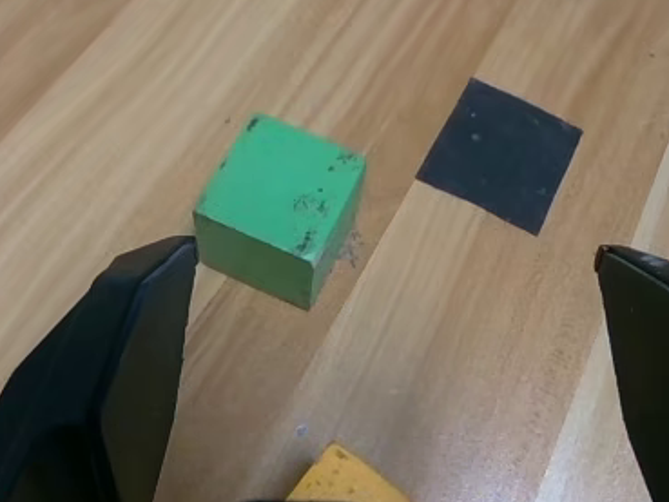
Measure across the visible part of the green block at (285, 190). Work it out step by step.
Real size ≈ 5.2 cm
Edge pixels: (244, 284), (311, 133)
Size in the image = √((311 − 244)² + (284 − 133)²) = 165 px
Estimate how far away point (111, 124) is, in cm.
25.7
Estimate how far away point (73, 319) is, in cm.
9.0
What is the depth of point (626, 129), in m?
0.274
